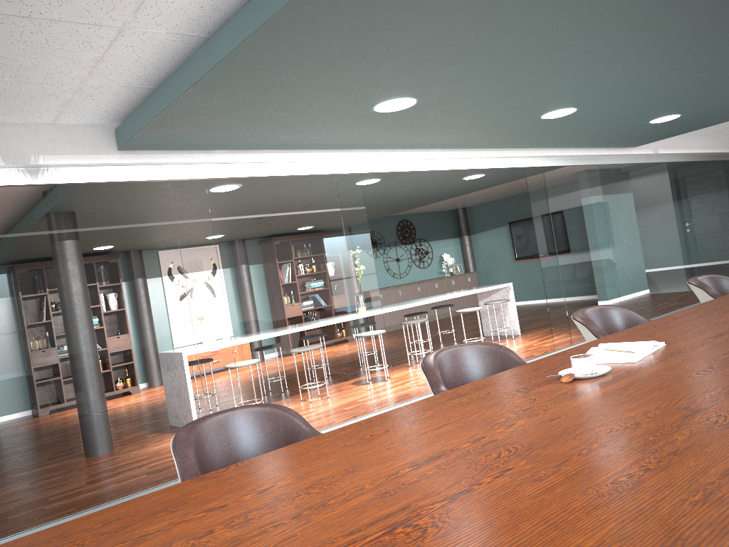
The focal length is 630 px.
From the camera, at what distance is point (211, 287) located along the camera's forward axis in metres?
3.99

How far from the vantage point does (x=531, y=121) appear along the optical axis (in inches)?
186

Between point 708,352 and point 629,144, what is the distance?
5.51 m

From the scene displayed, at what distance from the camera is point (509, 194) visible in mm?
12473

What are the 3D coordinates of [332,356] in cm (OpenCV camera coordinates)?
(-23, 59, 449)

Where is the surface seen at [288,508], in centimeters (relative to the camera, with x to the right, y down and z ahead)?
(-14, 42, 112)

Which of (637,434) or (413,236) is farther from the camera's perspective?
(413,236)

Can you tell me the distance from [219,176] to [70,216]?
0.95 m

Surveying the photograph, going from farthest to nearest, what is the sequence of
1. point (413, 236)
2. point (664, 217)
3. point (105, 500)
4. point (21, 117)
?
point (413, 236) → point (664, 217) → point (105, 500) → point (21, 117)

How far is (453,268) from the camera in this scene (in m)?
13.4

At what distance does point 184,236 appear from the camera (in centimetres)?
391

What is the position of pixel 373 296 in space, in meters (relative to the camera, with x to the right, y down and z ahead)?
(0.07, 0.18, 4.79)

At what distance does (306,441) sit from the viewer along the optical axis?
1.59m

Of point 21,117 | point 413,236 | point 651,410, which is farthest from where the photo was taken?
point 413,236

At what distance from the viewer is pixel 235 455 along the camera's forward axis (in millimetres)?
1863

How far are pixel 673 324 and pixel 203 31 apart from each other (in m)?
2.23

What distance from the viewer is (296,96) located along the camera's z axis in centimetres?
314

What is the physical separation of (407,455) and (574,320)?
1.87 metres

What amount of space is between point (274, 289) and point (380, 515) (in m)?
3.31

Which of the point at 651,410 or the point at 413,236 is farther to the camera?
the point at 413,236

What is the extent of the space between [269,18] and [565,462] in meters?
1.77

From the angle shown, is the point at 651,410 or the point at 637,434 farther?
the point at 651,410

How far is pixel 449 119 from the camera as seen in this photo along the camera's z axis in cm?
419
